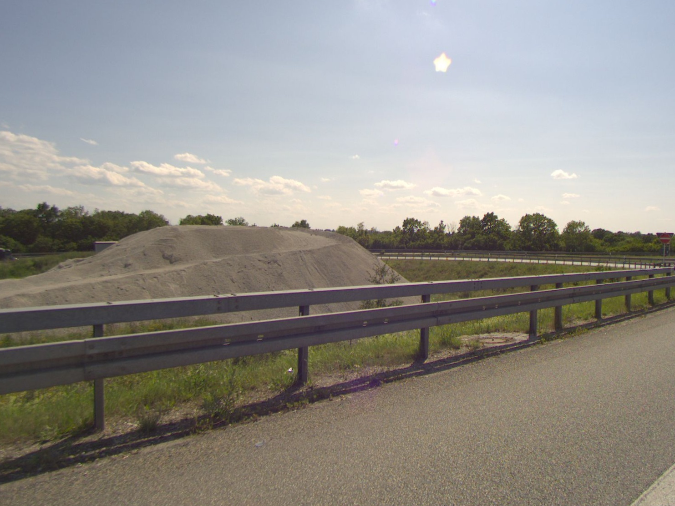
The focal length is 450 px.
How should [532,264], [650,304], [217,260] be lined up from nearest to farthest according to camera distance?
[650,304]
[217,260]
[532,264]

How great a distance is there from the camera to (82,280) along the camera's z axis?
38.0 m

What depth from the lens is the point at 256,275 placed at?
135 ft

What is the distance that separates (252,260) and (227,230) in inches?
427

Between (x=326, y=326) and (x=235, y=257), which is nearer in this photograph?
(x=326, y=326)

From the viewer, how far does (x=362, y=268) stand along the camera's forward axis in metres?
48.4

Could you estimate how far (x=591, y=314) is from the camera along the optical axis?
9812 millimetres

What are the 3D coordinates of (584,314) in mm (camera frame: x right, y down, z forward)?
(5600, 1334, 9978)

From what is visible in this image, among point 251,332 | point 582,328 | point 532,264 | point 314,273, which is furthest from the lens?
point 532,264

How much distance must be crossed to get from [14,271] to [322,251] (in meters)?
65.3

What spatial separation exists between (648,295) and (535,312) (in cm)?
759

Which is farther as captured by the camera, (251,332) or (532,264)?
(532,264)

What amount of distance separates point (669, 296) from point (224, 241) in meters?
43.3

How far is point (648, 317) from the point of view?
9468mm

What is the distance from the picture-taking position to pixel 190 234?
49253mm

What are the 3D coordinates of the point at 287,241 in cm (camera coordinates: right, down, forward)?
(-618, -142, 5675)

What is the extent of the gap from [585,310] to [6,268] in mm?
96887

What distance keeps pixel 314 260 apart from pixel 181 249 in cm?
1331

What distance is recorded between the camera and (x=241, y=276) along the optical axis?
40.5 metres

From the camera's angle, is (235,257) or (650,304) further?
(235,257)

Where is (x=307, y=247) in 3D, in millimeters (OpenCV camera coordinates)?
(-3614, -683, 54916)

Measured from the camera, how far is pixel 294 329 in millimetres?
36884

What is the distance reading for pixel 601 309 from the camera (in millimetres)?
10746
